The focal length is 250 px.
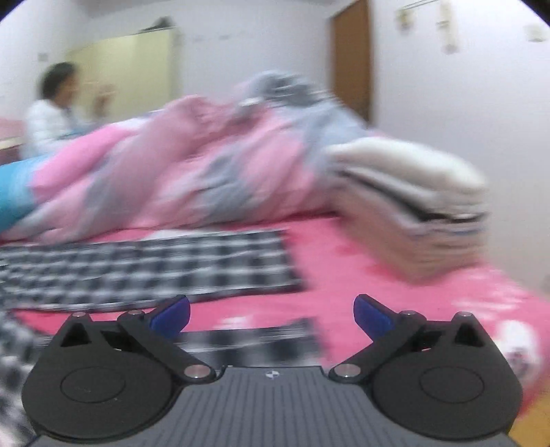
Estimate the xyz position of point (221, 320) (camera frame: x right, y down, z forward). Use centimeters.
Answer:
(-6.8, 11.6, 33.4)

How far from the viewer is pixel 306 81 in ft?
2.387

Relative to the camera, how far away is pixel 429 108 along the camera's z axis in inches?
49.56

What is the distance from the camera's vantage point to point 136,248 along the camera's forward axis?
521 mm

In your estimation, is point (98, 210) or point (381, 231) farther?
point (98, 210)

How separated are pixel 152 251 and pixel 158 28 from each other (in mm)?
2226

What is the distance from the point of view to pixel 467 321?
71 millimetres

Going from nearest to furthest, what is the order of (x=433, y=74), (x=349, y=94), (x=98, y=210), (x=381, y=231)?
(x=381, y=231) → (x=98, y=210) → (x=433, y=74) → (x=349, y=94)

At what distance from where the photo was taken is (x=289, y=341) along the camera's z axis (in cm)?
28.5

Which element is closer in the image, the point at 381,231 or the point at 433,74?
the point at 381,231

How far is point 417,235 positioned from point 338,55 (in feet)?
8.262

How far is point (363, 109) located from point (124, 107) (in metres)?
2.065

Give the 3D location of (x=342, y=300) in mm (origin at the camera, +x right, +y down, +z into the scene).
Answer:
(107, 99, 372)

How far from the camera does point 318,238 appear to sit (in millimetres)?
569

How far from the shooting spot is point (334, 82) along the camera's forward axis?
7.392 feet

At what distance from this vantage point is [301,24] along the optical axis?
2.032 metres

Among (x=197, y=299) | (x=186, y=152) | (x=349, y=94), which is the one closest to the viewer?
(x=197, y=299)

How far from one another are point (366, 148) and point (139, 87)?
2143mm

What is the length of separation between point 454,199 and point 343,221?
33.0 centimetres

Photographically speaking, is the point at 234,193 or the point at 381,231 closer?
the point at 381,231

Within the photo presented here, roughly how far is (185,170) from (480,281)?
2.393 feet

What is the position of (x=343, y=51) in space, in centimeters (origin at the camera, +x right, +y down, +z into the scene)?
(69.6, -179.0, 195.8)

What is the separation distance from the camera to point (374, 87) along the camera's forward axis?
1.715m
